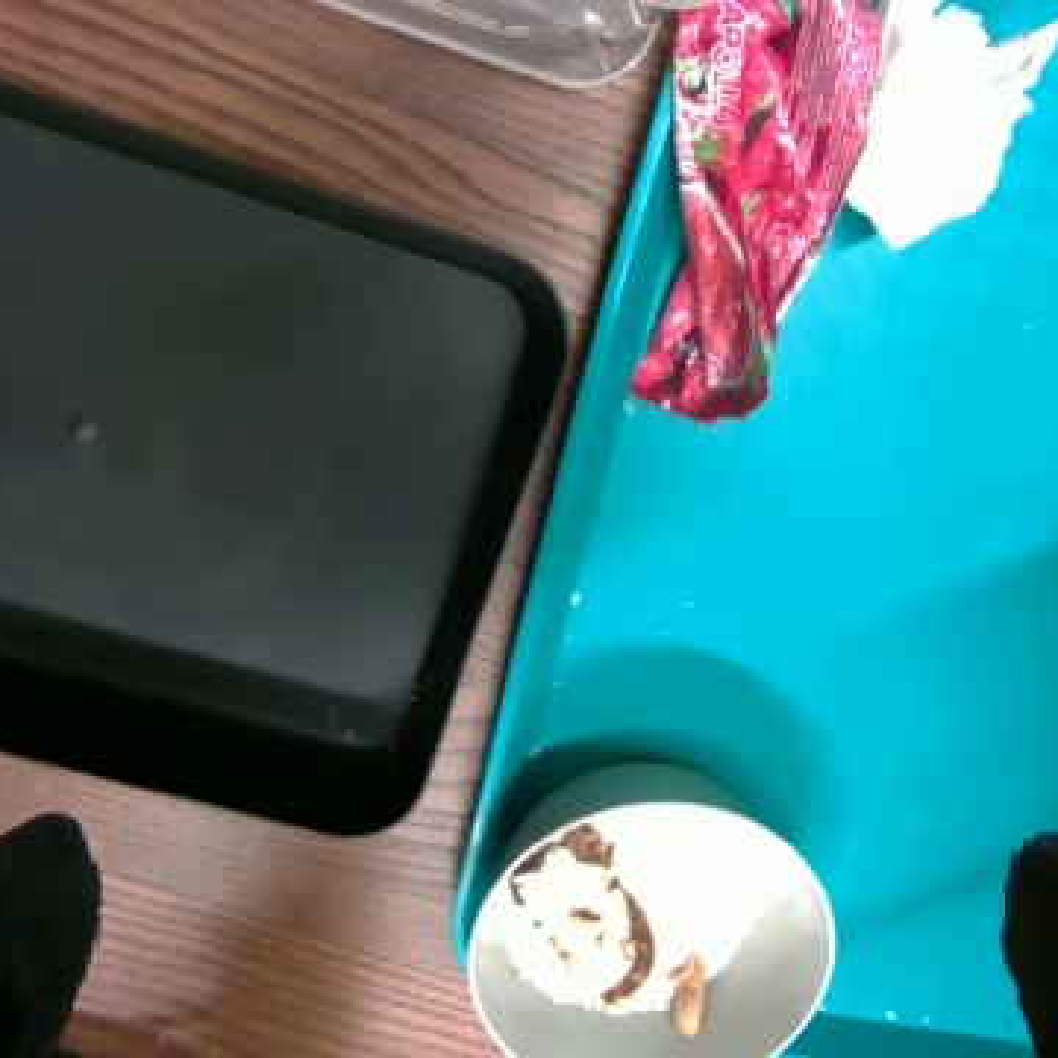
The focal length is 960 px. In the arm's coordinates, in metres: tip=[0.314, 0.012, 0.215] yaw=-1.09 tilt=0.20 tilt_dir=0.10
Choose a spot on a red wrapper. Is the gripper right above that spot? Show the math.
Red wrapper: pixel (777, 57)
Going straight down, the gripper lands at: (501, 457)
Offset right in the image ≈ 0.073 m
Offset up in the image ≈ 0.114 m
Image right, in the arm's axes = (cos(yaw), sin(yaw)) = (cos(-1.09), sin(-1.09)) = (0.462, -0.887)
Image up, in the arm's axes = (-sin(yaw), cos(yaw)) = (0.887, 0.462)
Move = offset right × image right + offset up × image up = 0.073 × (0.462, -0.887) + 0.114 × (0.887, 0.462) = (0.135, -0.012) m
New position = tip + move = (0.314, 0.012) + (0.135, -0.012) = (0.449, 0.000) m
Distance to move = √(0.135² + (-0.012)²) = 0.136 m
Lined up (within 0.02 m)? 0.136 ≥ 0.02, so no
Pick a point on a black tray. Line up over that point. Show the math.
Black tray: pixel (77, 407)
Going straight down, the gripper lands at: (501, 457)
Offset right in the image ≈ -0.131 m
Offset up in the image ≈ 0.017 m
Image right, in the arm's axes = (cos(yaw), sin(yaw)) = (cos(-1.09), sin(-1.09)) = (0.462, -0.887)
Image up, in the arm's axes = (-sin(yaw), cos(yaw)) = (0.887, 0.462)
Move = offset right × image right + offset up × image up = -0.131 × (0.462, -0.887) + 0.017 × (0.887, 0.462) = (-0.045, 0.124) m
New position = tip + move = (0.314, 0.012) + (-0.045, 0.124) = (0.269, 0.136) m
Distance to move = √((-0.045)² + 0.124²) = 0.132 m
Already lined up (within 0.02 m)? 0.132 ≥ 0.02, so no
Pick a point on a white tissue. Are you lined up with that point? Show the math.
White tissue: pixel (959, 77)
Going straight down, the gripper lands at: (501, 457)
Offset right in the image ≈ 0.121 m
Offset up in the image ≈ 0.109 m
Image right, in the arm's axes = (cos(yaw), sin(yaw)) = (cos(-1.09), sin(-1.09)) = (0.462, -0.887)
Image up, in the arm's axes = (-sin(yaw), cos(yaw)) = (0.887, 0.462)
Move = offset right × image right + offset up × image up = 0.121 × (0.462, -0.887) + 0.109 × (0.887, 0.462) = (0.153, -0.057) m
New position = tip + move = (0.314, 0.012) + (0.153, -0.057) = (0.467, -0.045) m
Distance to move = √(0.153² + (-0.057)²) = 0.163 m
Lined up (within 0.02 m)? 0.163 ≥ 0.02, so no
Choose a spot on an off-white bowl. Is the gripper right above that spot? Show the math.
Off-white bowl: pixel (633, 794)
Going straight down, the gripper lands at: (501, 457)
Offset right in the image ≈ 0.043 m
Offset up in the image ≈ -0.108 m
Image right, in the arm's axes = (cos(yaw), sin(yaw)) = (cos(-1.09), sin(-1.09)) = (0.462, -0.887)
Image up, in the arm's axes = (-sin(yaw), cos(yaw)) = (0.887, 0.462)
Move = offset right × image right + offset up × image up = 0.043 × (0.462, -0.887) + (-0.108) × (0.887, 0.462) = (-0.076, -0.088) m
New position = tip + move = (0.314, 0.012) + (-0.076, -0.088) = (0.238, -0.076) m
Distance to move = √((-0.076)² + (-0.088)²) = 0.116 m
Lined up (within 0.02 m)? 0.116 ≥ 0.02, so no
